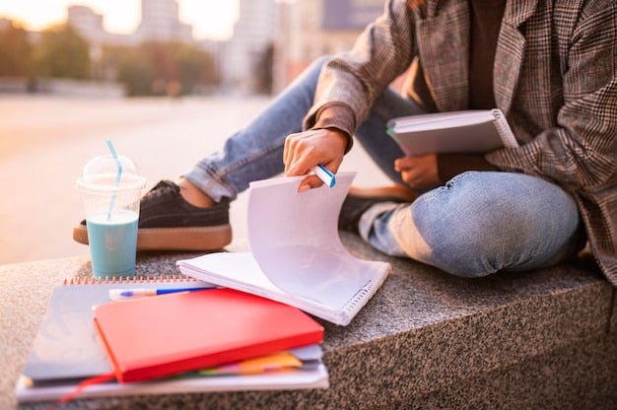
Tell which is farther away: the blue marker pen near (146, 292) or the black sneaker near (175, 222). Answer in a sentence. Answer: In terms of distance to the camera, between the blue marker pen near (146, 292) and the black sneaker near (175, 222) the larger belongs to the black sneaker.
